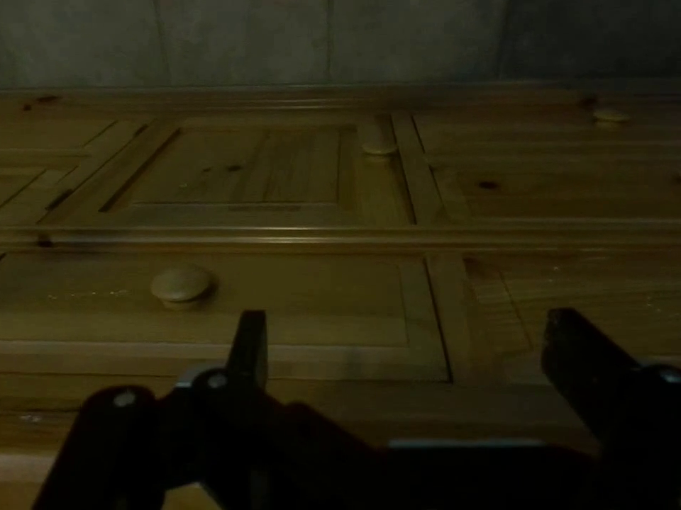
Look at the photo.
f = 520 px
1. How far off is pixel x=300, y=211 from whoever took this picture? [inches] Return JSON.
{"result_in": 20.8}
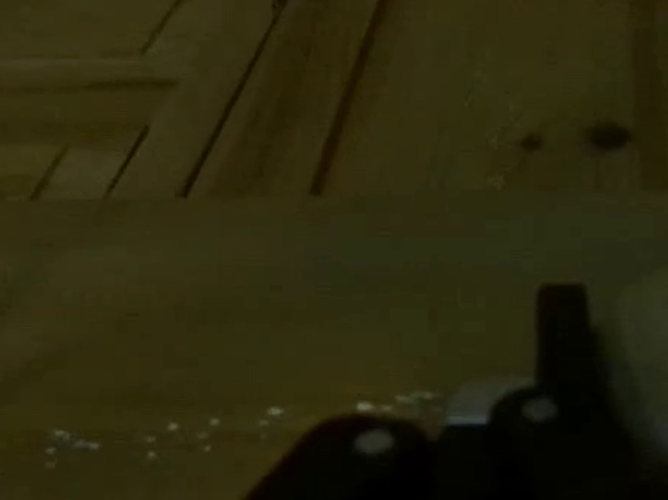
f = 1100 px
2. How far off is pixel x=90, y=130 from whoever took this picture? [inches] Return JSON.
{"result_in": 20.8}
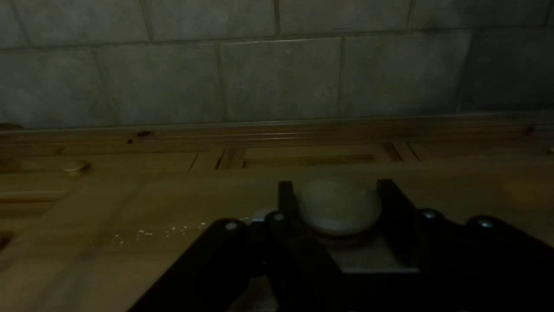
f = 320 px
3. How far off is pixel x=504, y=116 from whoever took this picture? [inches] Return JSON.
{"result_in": 31.2}
